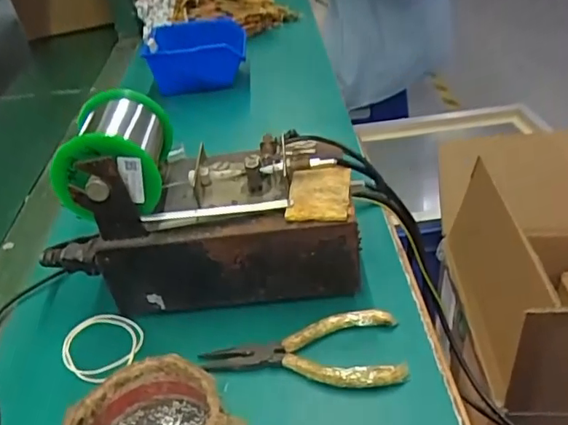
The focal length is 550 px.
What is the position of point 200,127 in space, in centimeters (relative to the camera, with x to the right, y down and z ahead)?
(-12.1, -12.3, 79.6)

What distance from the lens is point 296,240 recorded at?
1.217ft

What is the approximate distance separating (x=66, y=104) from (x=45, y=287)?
438 millimetres

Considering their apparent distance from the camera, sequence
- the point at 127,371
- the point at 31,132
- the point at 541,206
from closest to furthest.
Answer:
the point at 127,371 < the point at 31,132 < the point at 541,206

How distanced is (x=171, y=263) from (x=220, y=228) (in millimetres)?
43

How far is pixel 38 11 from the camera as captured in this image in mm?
1013

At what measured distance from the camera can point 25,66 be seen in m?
1.114

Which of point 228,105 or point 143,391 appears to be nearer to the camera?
point 143,391

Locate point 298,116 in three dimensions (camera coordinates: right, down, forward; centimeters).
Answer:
(1.8, -12.6, 71.7)

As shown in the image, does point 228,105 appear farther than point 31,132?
No

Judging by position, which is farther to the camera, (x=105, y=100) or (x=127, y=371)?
(x=105, y=100)

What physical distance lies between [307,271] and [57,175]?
17.9cm

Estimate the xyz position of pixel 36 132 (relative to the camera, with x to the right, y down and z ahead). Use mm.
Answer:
(-382, -124, 849)

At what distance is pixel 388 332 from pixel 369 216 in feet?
0.444

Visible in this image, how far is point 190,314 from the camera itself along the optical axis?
0.407 meters

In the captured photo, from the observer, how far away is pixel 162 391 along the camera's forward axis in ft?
1.109

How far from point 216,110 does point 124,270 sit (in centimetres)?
40.4

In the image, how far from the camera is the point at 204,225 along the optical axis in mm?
373

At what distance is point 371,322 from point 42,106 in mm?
647

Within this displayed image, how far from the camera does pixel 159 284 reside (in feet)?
1.277

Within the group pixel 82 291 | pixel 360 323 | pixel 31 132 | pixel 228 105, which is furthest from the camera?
pixel 31 132

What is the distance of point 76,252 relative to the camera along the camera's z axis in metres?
0.395

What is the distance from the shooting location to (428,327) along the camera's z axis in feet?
1.230
